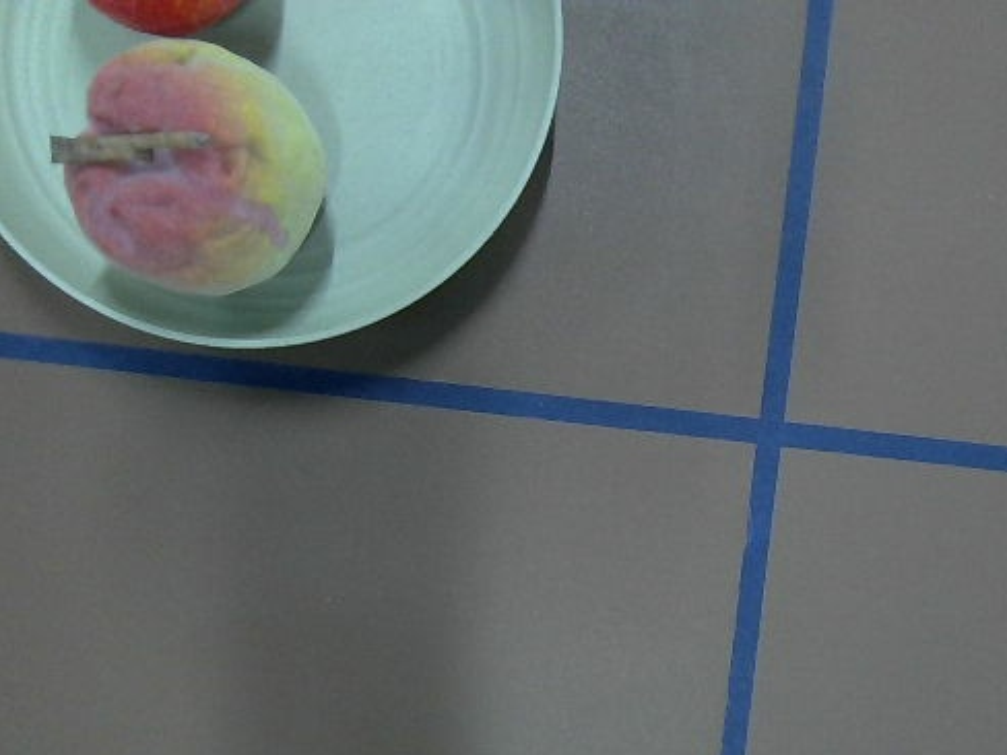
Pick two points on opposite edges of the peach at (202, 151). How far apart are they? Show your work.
Physical size ~ 7.7 cm
Opposite edges: (160, 282), (235, 55)
Apparent size = sqrt((235 - 160)**2 + (282 - 55)**2) = 239 px
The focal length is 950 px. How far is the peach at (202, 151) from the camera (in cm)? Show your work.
Distance = focal length * physical size / apparent size = 950 * 7.7 / 239 = 30.6 cm
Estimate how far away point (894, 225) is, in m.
0.389
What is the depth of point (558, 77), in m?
0.347
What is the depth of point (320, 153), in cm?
33.6
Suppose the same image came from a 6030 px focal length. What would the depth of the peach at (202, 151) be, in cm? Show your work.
Distance = focal length * physical size / apparent size = 6030 * 7.7 / 239 = 194.3 cm
